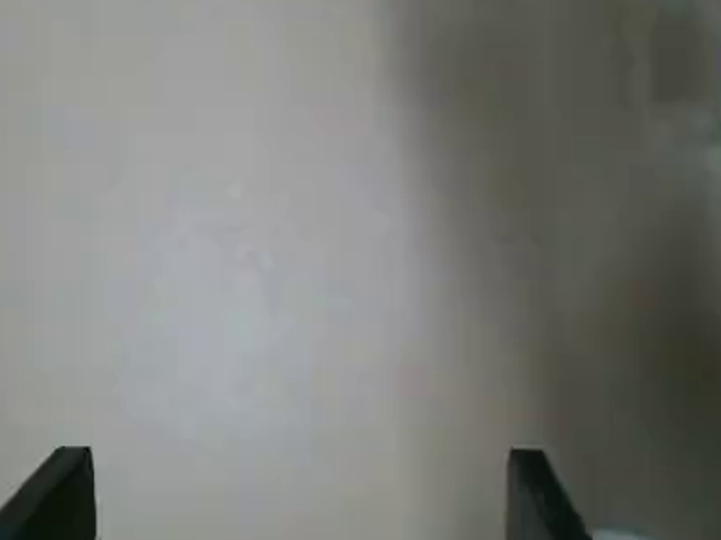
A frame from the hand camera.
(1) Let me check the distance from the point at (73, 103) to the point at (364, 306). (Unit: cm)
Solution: Somewhere around 30.4 cm.
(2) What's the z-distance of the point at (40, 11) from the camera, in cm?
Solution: Its depth is about 55.7 cm.
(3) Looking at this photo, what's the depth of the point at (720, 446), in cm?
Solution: The point at (720, 446) sits about 67.5 cm away.
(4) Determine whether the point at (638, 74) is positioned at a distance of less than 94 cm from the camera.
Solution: yes
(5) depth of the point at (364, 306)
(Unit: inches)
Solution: It's about 24.8 in away.
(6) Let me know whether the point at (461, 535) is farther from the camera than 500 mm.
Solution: yes
